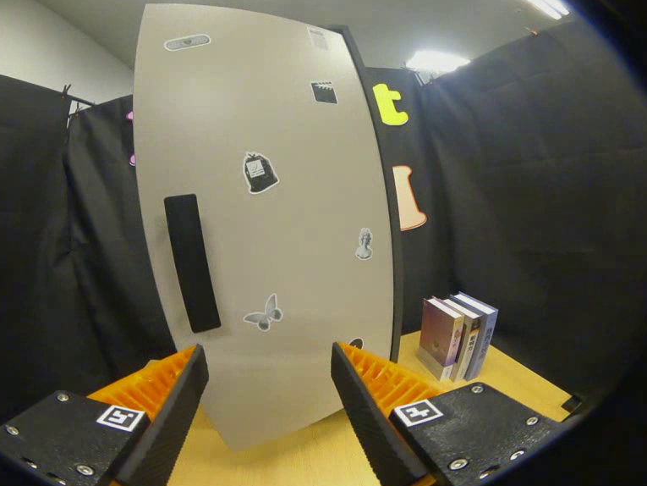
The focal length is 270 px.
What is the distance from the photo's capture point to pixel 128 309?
0.76 meters

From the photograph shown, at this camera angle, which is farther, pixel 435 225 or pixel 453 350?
pixel 435 225

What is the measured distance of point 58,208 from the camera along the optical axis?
0.62 meters

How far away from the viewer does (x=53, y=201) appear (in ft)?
1.96

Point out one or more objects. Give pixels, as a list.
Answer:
- tall pale grey cabinet [265,213]
- black vertical handle [191,263]
- light wooden table [271,483]

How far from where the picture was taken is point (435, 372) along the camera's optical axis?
2.056 ft

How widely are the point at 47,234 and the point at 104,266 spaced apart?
0.27 m

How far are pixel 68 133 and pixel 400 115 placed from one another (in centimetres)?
135.4

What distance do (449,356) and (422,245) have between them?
1.643 ft

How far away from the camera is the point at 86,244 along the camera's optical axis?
70.1 centimetres

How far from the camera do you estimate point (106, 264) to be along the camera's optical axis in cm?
72.7

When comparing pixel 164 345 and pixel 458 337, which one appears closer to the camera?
pixel 458 337

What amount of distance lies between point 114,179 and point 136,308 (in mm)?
555

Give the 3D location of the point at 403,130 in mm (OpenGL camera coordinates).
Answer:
(320, 470, -919)

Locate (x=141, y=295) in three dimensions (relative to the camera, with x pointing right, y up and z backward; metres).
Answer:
(-0.620, -0.228, -0.781)

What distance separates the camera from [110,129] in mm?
727

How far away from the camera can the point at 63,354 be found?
51.4 centimetres
